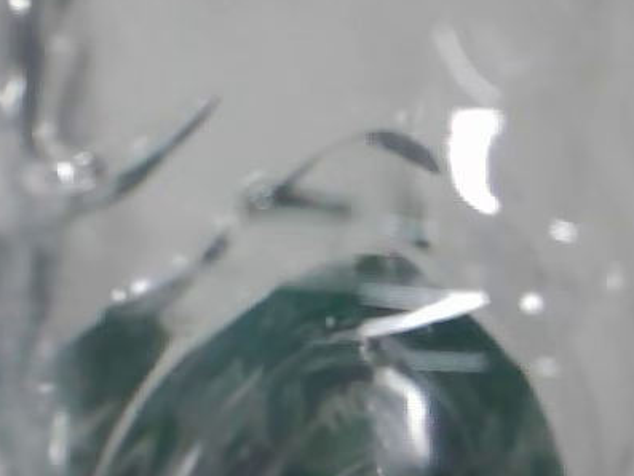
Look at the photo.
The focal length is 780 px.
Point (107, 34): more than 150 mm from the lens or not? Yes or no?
Yes.
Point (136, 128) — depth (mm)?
Maybe 319 mm.
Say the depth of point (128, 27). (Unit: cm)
Somewhere near 32.3 cm.
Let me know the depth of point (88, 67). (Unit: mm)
Roughly 322 mm from the viewpoint.
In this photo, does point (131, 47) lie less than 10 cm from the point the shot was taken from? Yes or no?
No.
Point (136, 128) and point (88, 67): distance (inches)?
~1.3 in
